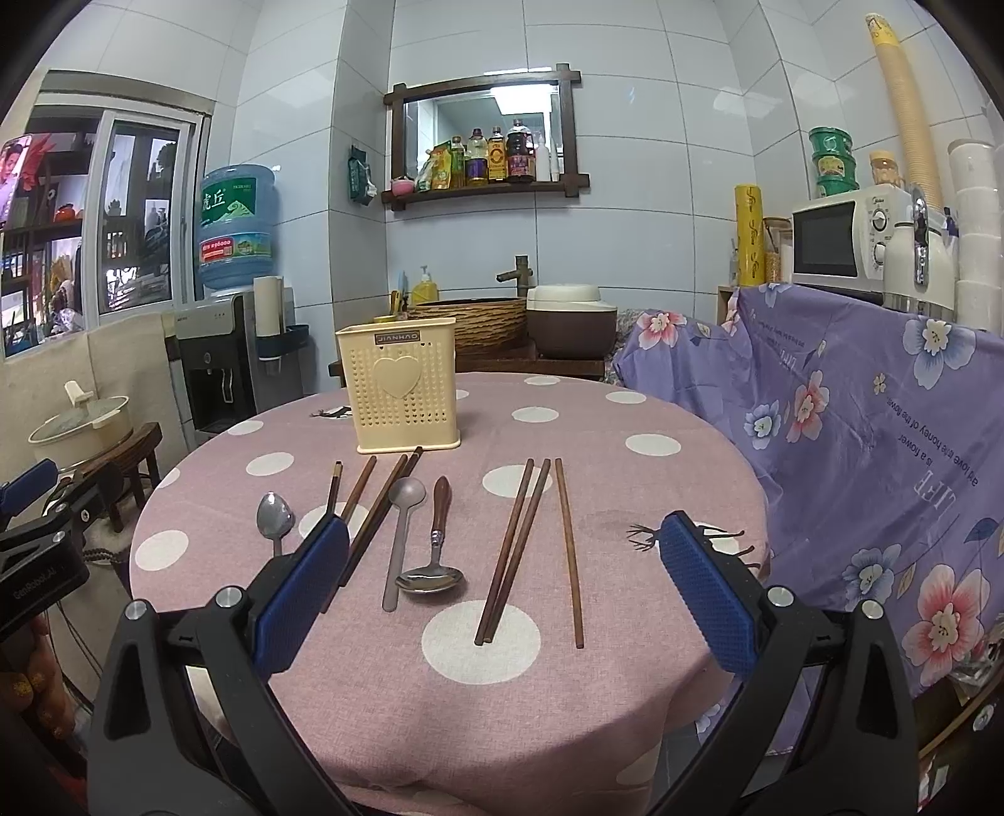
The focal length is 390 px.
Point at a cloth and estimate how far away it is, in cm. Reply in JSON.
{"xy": [423, 720], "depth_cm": 14.6}
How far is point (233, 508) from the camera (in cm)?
33.3
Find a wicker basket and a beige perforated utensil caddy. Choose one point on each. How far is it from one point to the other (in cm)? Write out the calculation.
Wicker basket: at (486, 324), depth ~ 104.2 cm
Beige perforated utensil caddy: at (399, 366), depth ~ 44.1 cm
Difference across the image ~ 19.2 cm
Depth difference = 104.2 - 44.1 = 60.1 cm
Total distance = sqrt(difference across the image**2 + depth difference**2) = sqrt(19.2**2 + 60.1**2) = 63.1 cm
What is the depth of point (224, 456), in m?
0.456
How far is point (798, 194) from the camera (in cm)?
84.0
